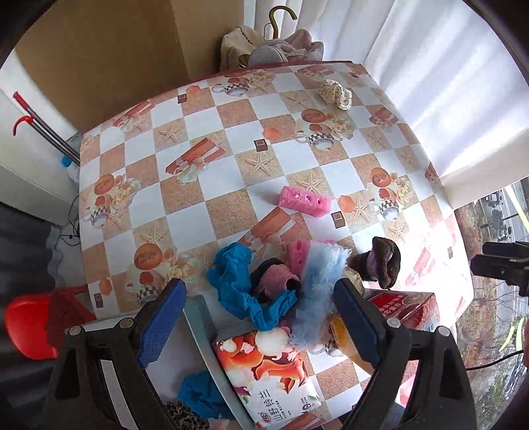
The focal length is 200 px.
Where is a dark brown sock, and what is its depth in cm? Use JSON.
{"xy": [384, 261], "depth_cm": 22.1}
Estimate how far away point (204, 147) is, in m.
0.32
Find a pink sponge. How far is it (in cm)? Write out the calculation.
Location: (304, 200)
Edge pixels: (279, 193), (330, 208)
Apparent size = √((330 - 279)² + (208 - 193)²) = 53 px
Physical size ≈ 7.2 cm
Distance from the camera = focal length × physical size / apparent size = 200 × 7.2 / 53 = 27.2 cm
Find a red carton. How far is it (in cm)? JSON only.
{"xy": [407, 308], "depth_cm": 14.5}
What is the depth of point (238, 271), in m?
0.23
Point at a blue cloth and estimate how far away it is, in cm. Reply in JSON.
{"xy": [200, 395], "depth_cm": 19.3}
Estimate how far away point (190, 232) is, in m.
0.29
